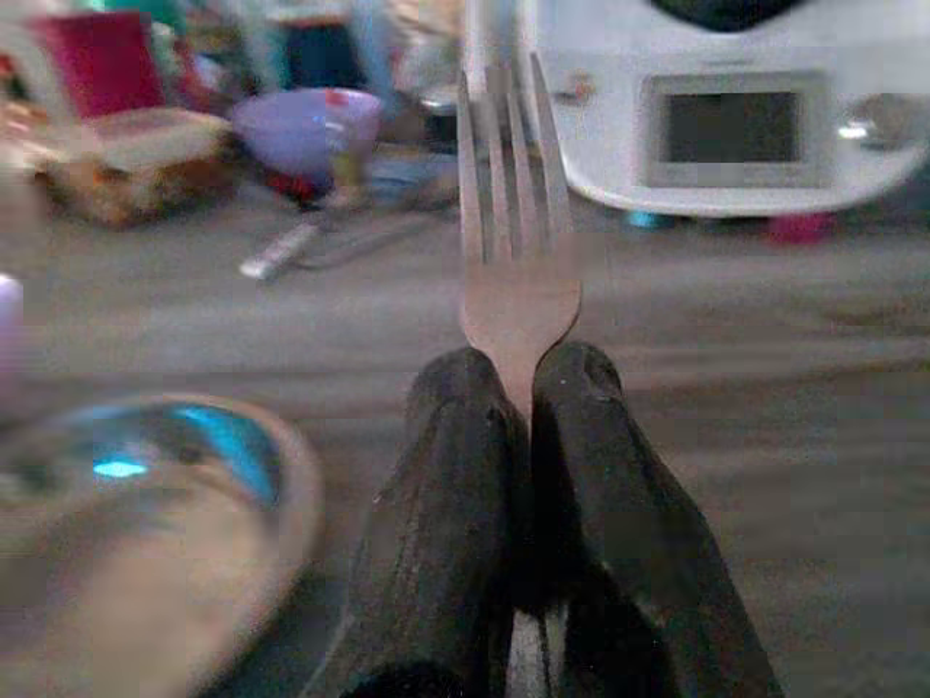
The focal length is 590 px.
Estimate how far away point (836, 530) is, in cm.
18.0
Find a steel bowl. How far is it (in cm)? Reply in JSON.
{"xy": [160, 531], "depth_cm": 18.8}
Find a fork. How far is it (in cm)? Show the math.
Pixel: (520, 294)
Edges: (462, 240), (573, 238)
Size in pixels = sqrt((573 - 462)**2 + (240 - 238)**2) = 111 px
Actual size ~ 2.2 cm
Depth = focal length * actual size / size in pixels = 590 * 2.2 / 111 = 11.7 cm
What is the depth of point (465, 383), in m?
0.081
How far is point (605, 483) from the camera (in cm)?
6.3
